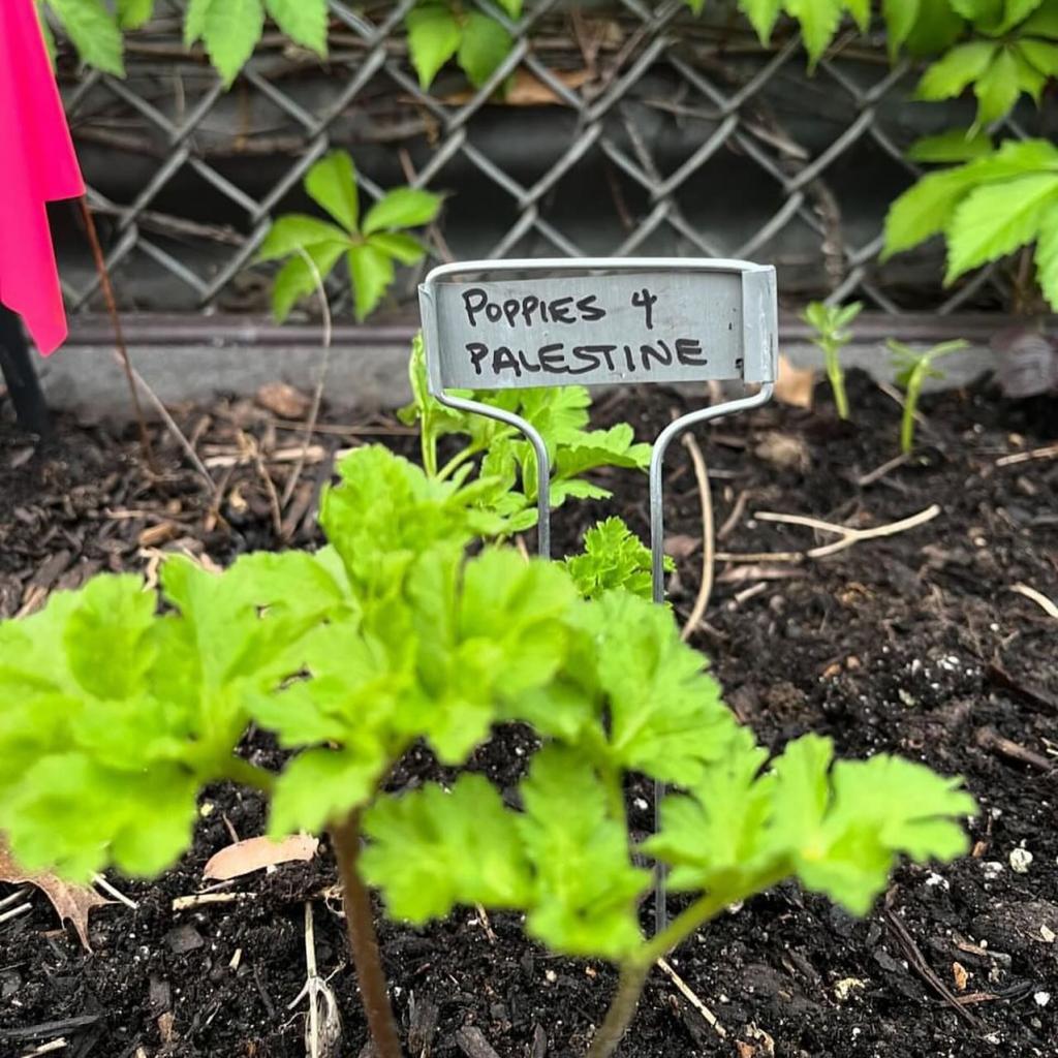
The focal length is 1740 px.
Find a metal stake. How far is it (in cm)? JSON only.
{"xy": [658, 568], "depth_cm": 45.6}
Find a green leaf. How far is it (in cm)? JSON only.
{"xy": [577, 862], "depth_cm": 35.1}
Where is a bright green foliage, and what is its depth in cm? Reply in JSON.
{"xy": [809, 821], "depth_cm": 35.2}
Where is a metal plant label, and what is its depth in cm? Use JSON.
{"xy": [598, 321], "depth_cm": 44.9}
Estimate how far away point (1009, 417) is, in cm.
77.9
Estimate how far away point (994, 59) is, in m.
0.759
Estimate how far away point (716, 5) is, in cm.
82.7
